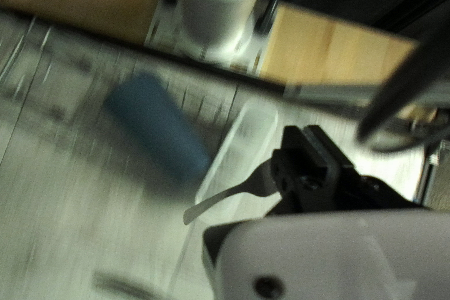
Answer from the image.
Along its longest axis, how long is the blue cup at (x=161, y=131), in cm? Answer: Roughly 15 cm at its longest.
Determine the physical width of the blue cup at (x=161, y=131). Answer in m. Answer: Looks like 0.06 m.
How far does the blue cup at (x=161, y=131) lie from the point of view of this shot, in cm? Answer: It's 35 cm away.
